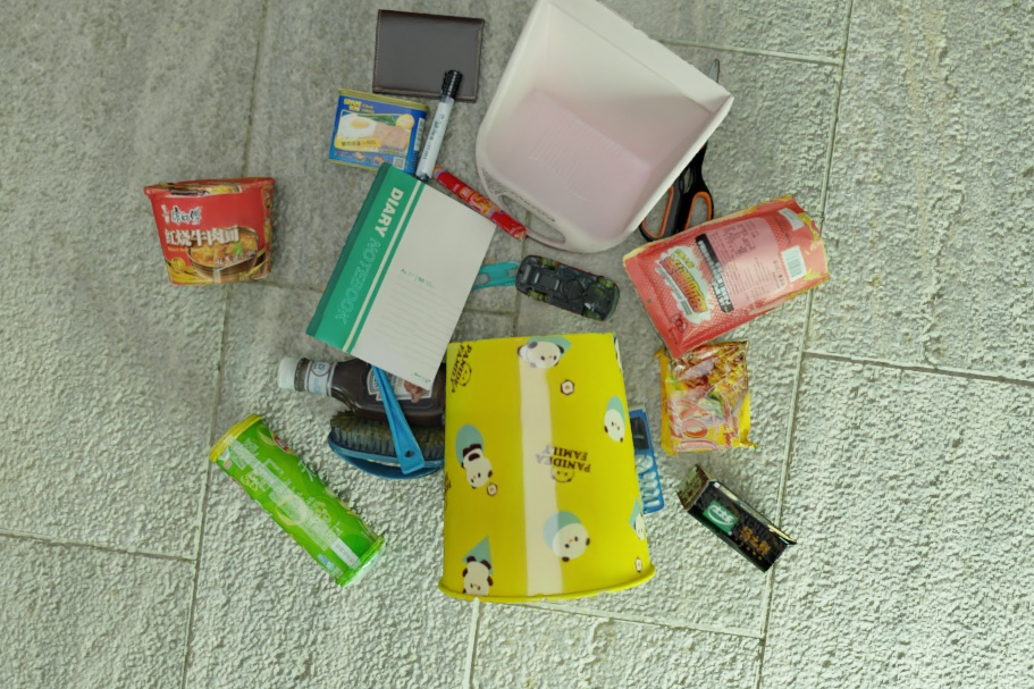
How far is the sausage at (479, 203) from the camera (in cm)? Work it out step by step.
Opposite edges: (433, 171), (526, 235)
Physical size across the line of sight ≈ 12.8 cm
Size in the image = √((526 − 433)² + (235 − 171)²) = 113 px
Focal length ≈ 1040 px
Depth = focal length × physical size ÷ size in the image = 1040 × 12.8 ÷ 113 = 117.8 cm
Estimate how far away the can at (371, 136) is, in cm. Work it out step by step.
Opposite edges: (334, 124), (422, 140)
Physical size across the line of sight ≈ 10.1 cm
Size in the image = √((422 − 334)² + (140 − 124)²) = 89 px
Depth = focal length × physical size ÷ size in the image = 1040 × 10.1 ÷ 89 = 118.0 cm
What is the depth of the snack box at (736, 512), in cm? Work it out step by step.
Opposite edges: (683, 480), (780, 556)
Physical size across the line of sight ≈ 13.5 cm
Size in the image = √((780 − 683)² + (556 − 480)²) = 123 px
Depth = focal length × physical size ÷ size in the image = 1040 × 13.5 ÷ 123 = 114.1 cm
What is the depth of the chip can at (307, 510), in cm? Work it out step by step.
Opposite edges: (227, 430), (366, 568)
Physical size across the line of sight ≈ 22.1 cm
Size in the image = √((366 − 227)² + (568 − 430)²) = 196 px
Depth = focal length × physical size ÷ size in the image = 1040 × 22.1 ÷ 196 = 117.3 cm
